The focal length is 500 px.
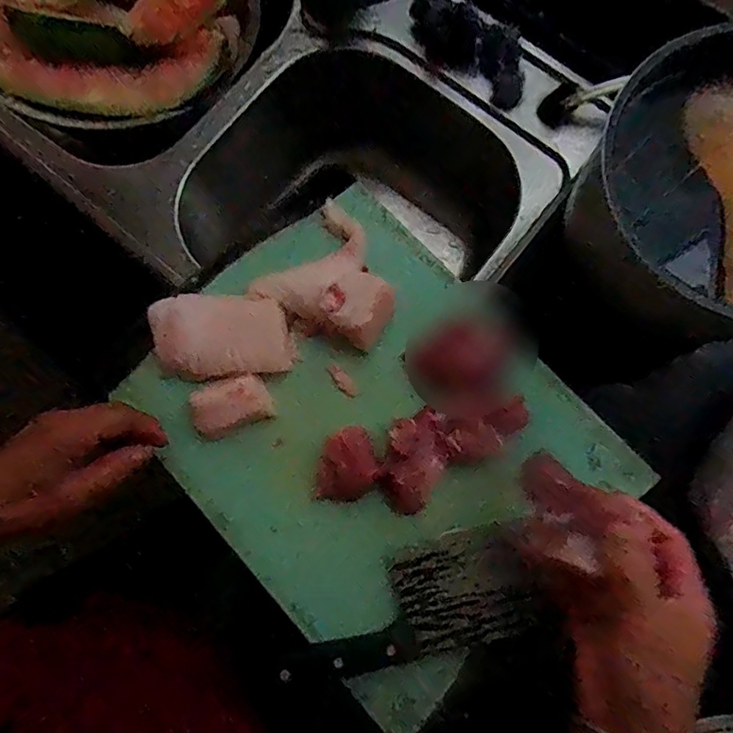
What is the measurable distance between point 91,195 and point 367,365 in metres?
0.357

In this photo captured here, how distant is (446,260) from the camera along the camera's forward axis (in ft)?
2.212

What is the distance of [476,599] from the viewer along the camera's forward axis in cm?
39.4

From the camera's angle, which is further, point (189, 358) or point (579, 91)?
point (579, 91)

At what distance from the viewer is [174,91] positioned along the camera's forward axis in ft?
2.121

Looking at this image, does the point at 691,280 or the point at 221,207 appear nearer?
the point at 691,280

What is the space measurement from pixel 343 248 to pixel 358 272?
26 mm

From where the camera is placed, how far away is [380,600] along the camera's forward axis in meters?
0.398

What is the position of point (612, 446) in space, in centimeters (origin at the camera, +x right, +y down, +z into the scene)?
(20.7, 6.7, 42.2)

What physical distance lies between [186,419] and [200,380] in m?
0.035

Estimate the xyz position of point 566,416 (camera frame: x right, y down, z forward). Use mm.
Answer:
(170, 42, 426)

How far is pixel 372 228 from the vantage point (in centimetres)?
45.3

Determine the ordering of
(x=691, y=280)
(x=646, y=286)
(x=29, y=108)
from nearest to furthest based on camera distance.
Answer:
1. (x=691, y=280)
2. (x=646, y=286)
3. (x=29, y=108)

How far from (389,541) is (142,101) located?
594mm

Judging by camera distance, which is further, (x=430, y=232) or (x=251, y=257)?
(x=430, y=232)

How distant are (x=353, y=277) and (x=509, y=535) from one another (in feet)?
0.815

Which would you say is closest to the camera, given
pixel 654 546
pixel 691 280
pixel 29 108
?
pixel 654 546

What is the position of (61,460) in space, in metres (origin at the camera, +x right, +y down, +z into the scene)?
(-0.206, 0.064, 0.338)

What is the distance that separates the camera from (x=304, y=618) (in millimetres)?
403

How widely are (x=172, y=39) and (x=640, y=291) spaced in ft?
2.005

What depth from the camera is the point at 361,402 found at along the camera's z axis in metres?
0.436

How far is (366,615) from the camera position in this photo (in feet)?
1.302

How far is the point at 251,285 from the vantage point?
0.440 m
